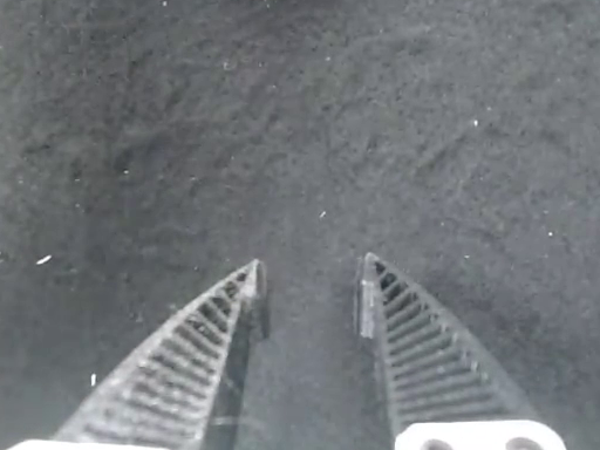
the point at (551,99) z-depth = 15 centimetres
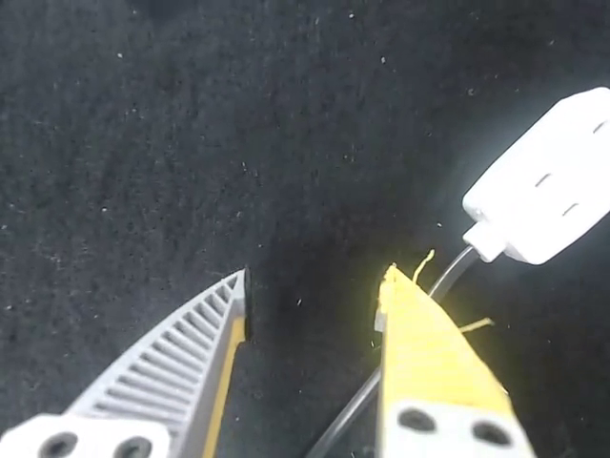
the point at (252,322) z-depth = 14 centimetres
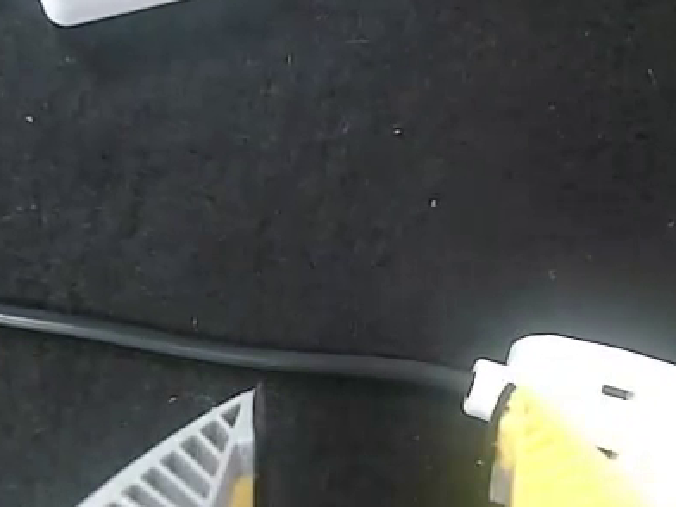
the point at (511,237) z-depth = 18 centimetres
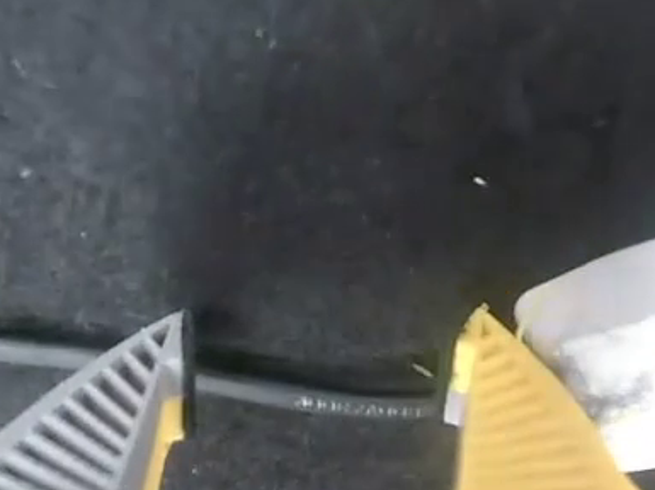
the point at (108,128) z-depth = 11 centimetres
